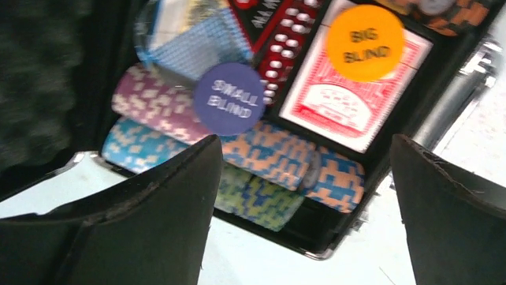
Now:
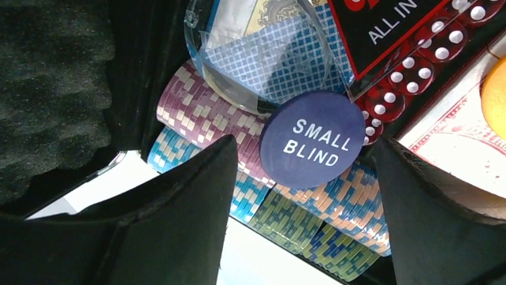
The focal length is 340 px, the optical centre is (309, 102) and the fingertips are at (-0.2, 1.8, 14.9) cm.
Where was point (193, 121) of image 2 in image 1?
[143, 102]
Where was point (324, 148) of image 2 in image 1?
[238, 103]
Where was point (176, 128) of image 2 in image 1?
[129, 111]
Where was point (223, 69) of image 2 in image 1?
[164, 62]
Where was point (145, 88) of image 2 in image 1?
[102, 89]
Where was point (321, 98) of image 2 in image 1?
[232, 65]
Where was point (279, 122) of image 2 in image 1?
[202, 86]
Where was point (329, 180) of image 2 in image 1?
[246, 130]
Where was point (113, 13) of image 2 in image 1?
[84, 28]
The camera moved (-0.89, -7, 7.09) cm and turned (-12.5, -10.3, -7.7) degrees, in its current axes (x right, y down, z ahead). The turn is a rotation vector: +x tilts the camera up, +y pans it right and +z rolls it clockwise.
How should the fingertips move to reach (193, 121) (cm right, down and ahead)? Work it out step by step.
Match in image 1: (143, 102)
Lens distortion: small
With the camera's turn undone = (143, 102) rotated by (12.5, 10.3, 7.7) degrees = (216, 12)
Disparity in y = 12 - 121 = -109 px
Pixels from centre = 12 - 102 = -90 px
Depth = (focal length · move down - pixels from centre · move ahead) / disparity = (340 · (-7) - (-90) · 7.09) / (-109) = (-2380 - (-638.1)) / (-109) = -1741.9 / (-109) = 16.0 cm
Right of the camera = (x - centre x) · depth / focal length = (193 - 309) · 16.0 / 340 = -5.5 cm
Down from the camera = (y - centre y) · depth / focal length = (121 - 102) · 16.0 / 340 = 0.9 cm
From the fingertips = (right, down, depth) - fingertips = (-5.5, 0.9, 16.0) - (-0.2, 1.8, 14.9) = (-5.3, -0.9, 1.1) cm
Between the fingers? no
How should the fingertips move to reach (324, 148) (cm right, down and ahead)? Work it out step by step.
Match in image 1: (238, 103)
Lens distortion: small
With the camera's turn undone = (238, 103) rotated by (12.5, 10.3, 7.7) degrees = (305, 23)
Disparity in y = 23 - 148 = -125 px
Pixels from centre = 23 - 102 = -79 px
Depth = (focal length · move down - pixels from centre · move ahead) / disparity = (340 · (-7) - (-79) · 7.09) / (-125) = (-2380 - (-560.11)) / (-125) = -1819.89 / (-125) = 14.6 cm
Right of the camera = (x - centre x) · depth / focal length = (324 - 309) · 14.6 / 340 = 0.6 cm
Down from the camera = (y - centre y) · depth / focal length = (148 - 102) · 14.6 / 340 = 2.0 cm
From the fingertips = (right, down, depth) - fingertips = (0.6, 2.0, 14.6) - (-0.2, 1.8, 14.9) = (0.8, 0.2, -0.3) cm
Between the fingers? yes
